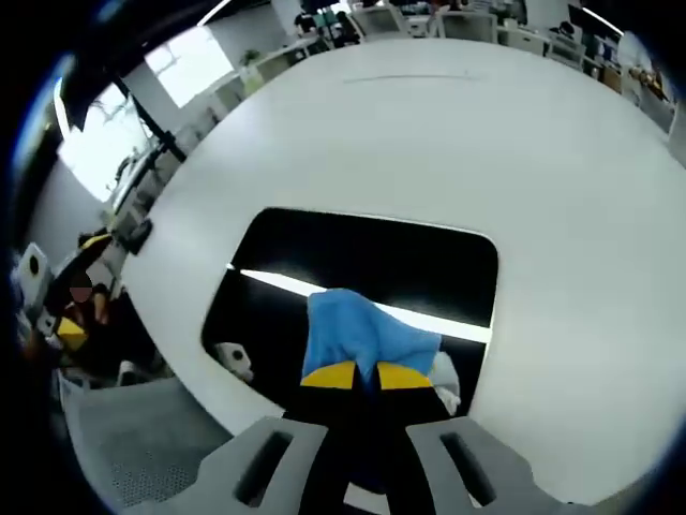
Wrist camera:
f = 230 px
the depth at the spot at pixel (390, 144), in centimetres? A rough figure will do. 23
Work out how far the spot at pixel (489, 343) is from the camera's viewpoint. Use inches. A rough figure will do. 5
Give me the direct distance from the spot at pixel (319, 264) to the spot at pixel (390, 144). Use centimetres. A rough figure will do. 16
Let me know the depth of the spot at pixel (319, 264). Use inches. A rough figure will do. 7
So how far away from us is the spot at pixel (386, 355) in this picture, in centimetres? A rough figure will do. 11
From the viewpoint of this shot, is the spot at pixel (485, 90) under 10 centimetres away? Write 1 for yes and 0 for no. 0
